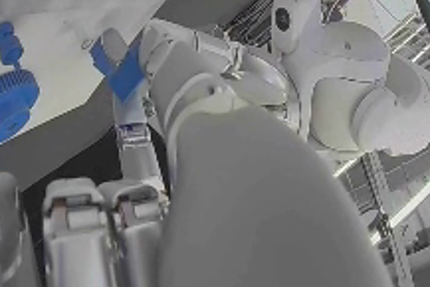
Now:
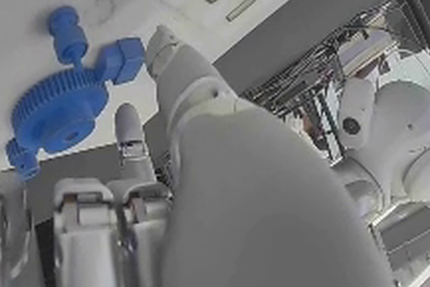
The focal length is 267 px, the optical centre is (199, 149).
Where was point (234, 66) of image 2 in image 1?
[179, 16]
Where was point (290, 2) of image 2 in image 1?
out of view
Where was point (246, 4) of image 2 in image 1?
out of view
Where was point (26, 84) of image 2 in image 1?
out of view
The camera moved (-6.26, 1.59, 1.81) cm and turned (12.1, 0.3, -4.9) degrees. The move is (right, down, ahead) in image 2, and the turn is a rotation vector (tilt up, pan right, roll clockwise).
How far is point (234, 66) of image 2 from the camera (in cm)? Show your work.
In image 1: (179, 16)
Lens distortion: too large to triangulate
Depth by eye ~ 32.4 cm
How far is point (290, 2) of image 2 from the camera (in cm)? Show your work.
In image 1: out of view, so can't triangulate
Depth by eye ~ 23.9 cm
